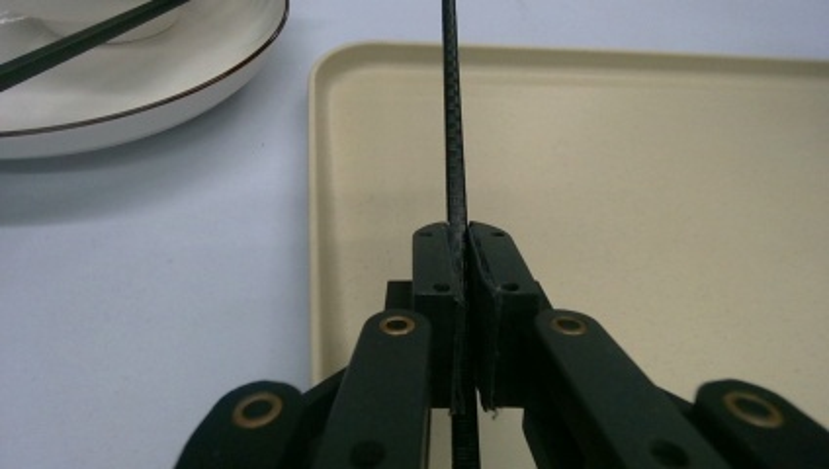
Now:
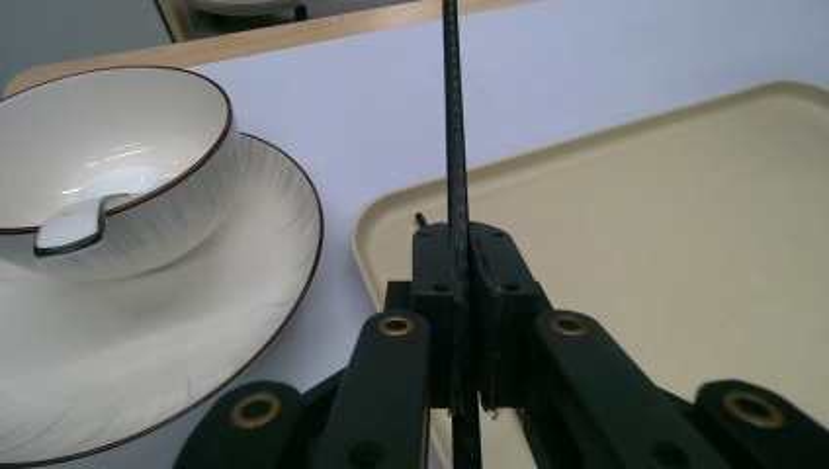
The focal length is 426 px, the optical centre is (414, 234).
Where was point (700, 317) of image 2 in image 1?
[697, 253]
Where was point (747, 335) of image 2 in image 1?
[751, 285]
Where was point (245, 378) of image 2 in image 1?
[141, 166]
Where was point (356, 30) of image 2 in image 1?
out of view
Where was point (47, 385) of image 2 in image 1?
out of view
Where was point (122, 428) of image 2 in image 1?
out of view
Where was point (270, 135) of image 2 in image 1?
out of view
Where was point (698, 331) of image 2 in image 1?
[690, 265]
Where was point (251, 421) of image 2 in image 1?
on the gripper
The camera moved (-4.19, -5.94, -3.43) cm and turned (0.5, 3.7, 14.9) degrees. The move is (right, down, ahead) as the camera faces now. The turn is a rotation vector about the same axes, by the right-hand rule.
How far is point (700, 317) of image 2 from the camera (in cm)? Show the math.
Match in image 1: (697, 253)
Lens distortion: small
Without the rotation = (697, 253) rotated by (-0.5, -3.7, -14.9) degrees = (655, 189)
Disparity in y = 189 - 317 = -128 px
Pixels from centre = 189 - 234 = -45 px
Depth = (focal length * move down - pixels from centre * move ahead) / disparity = (426 * (-5.94) - (-45) * (-3.43)) / (-128) = (-2530.44 - 154.35) / (-128) = -2684.79 / (-128) = 21.0 cm
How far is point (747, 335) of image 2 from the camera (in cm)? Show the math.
Match in image 1: (751, 285)
Lens distortion: small
Without the rotation = (751, 285) rotated by (-0.5, -3.7, -14.9) degrees = (711, 205)
Disparity in y = 205 - 335 = -130 px
Pixels from centre = 205 - 234 = -29 px
Depth = (focal length * move down - pixels from centre * move ahead) / disparity = (426 * (-5.94) - (-29) * (-3.43)) / (-130) = (-2530.44 - 99.47) / (-130) = -2629.91 / (-130) = 20.2 cm
